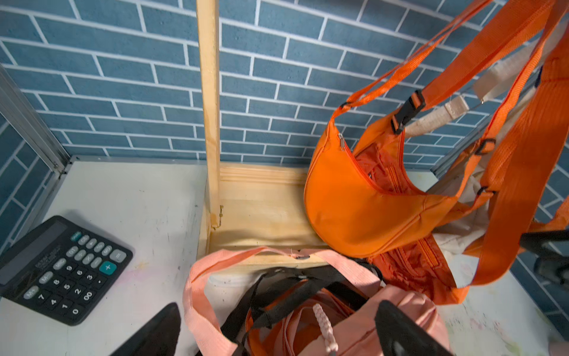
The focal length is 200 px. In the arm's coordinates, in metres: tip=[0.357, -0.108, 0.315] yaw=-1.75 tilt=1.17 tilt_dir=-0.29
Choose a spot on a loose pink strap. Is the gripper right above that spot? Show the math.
Loose pink strap: at (197, 293)
Where the gripper would land: (232, 348)
Gap right in the image: about -0.060 m
Gap up in the image: about 0.050 m
Image right, in the arm's axes = (cos(yaw), sin(yaw)) = (cos(-1.75), sin(-1.75)) = (-0.178, -0.984)
Image up, in the arm's axes = (-sin(yaw), cos(yaw)) = (0.984, -0.178)
Move = gap right * image right + gap up * image up = -0.060 * (-0.178, -0.984) + 0.050 * (0.984, -0.178) = (0.060, 0.050) m
New position = tip + move = (0.357, -0.108) + (0.060, 0.050) = (0.417, -0.058) m
Distance to move = sqrt(0.060^2 + 0.050^2) = 0.078 m
Lined up (within 0.02 m)? 0.078 >= 0.02, so no
